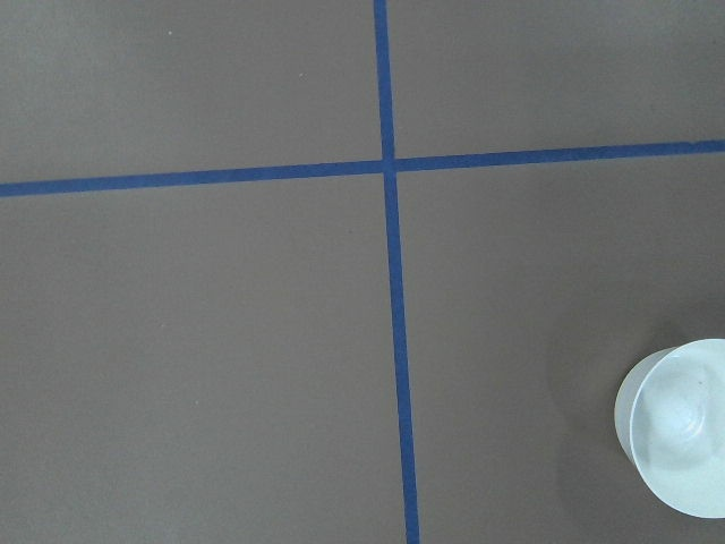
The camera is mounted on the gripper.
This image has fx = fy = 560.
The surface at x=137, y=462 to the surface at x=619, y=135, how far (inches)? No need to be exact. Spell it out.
Seventeen inches.
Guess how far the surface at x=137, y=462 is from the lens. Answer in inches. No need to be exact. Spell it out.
Sixteen inches.
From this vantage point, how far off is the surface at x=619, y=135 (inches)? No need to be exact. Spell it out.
Sixteen inches.
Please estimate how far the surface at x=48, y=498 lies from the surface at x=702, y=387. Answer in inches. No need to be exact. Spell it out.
Nineteen inches.
